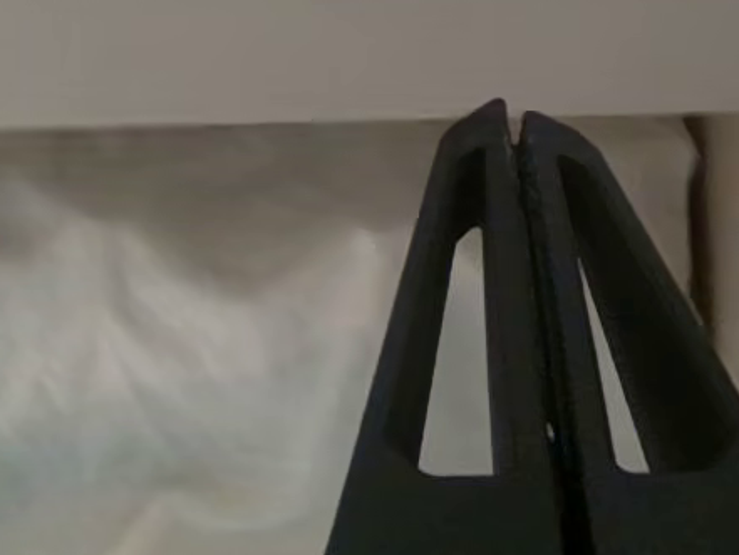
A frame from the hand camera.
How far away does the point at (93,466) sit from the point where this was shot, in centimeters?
80.0 centimeters
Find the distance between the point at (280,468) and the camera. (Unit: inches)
29.8 inches
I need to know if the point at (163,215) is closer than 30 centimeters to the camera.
no
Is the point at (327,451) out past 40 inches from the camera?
no
